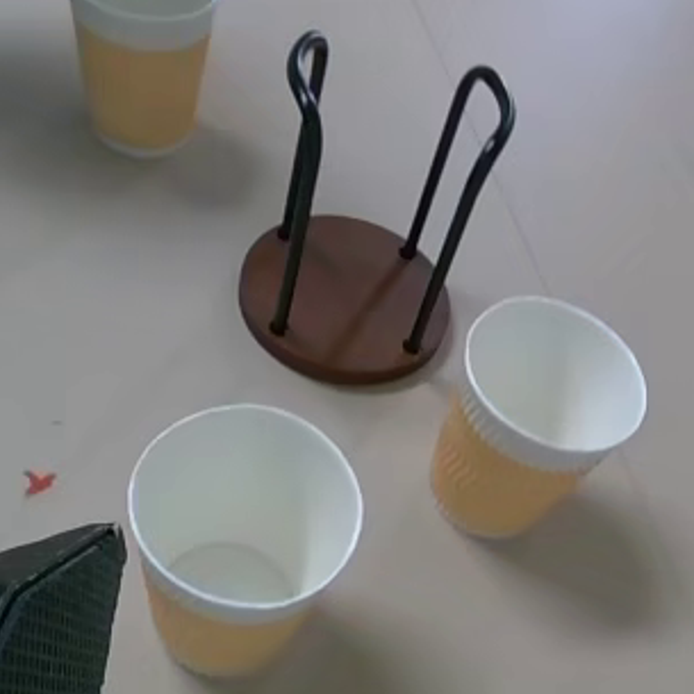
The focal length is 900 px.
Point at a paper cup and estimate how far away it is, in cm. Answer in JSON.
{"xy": [551, 394], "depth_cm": 36.9}
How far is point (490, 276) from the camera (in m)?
0.479
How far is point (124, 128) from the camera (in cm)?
46.0
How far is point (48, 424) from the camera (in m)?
0.372
